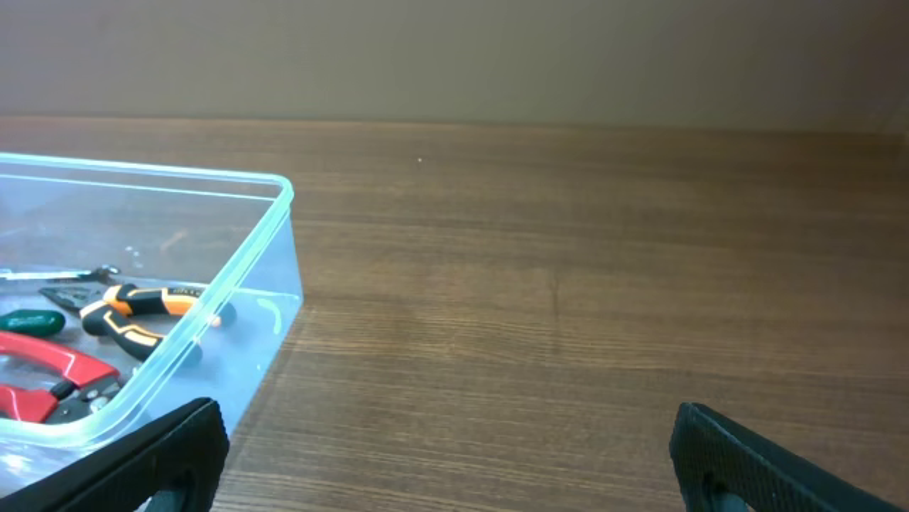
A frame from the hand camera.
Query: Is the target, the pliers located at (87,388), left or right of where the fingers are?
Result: I'm going with left.
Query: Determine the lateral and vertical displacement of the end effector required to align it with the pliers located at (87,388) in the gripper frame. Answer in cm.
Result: It's 21.1 centimeters left and 11.0 centimeters down in the gripper's frame.
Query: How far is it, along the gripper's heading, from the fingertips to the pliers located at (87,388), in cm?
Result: 13.5 centimeters.
